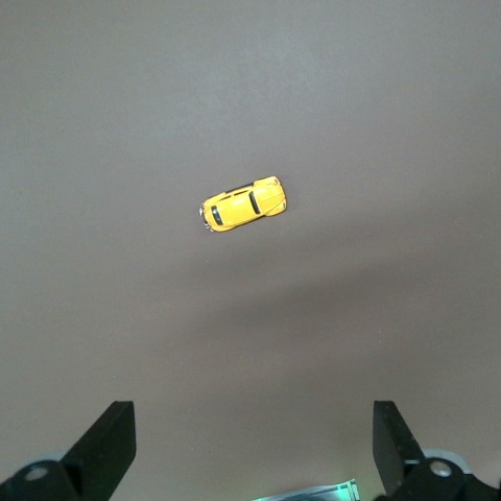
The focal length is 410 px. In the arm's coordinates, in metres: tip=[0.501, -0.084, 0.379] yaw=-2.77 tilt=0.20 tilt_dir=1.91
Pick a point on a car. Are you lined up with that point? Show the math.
Car: at (243, 204)
Going straight down, the gripper lands at: (274, 220)
Gap right in the picture ≈ -0.037 m
Gap up in the picture ≈ 0.027 m
Picture right, in the arm's axes = (cos(yaw), sin(yaw)) = (cos(-2.77), sin(-2.77)) = (-0.932, -0.363)
Picture up, in the arm's axes = (-sin(yaw), cos(yaw)) = (0.363, -0.932)
Move = gap right × picture right + gap up × picture up = -0.037 × (-0.932, -0.363) + 0.027 × (0.363, -0.932) = (0.044, -0.012) m
Goal = tip + move = (0.501, -0.084) + (0.044, -0.012) = (0.545, -0.096) m
Length of the move = √(0.044² + (-0.012)²) = 0.046 m
Lined up (within 0.02 m)? 0.046 ≥ 0.02, so no
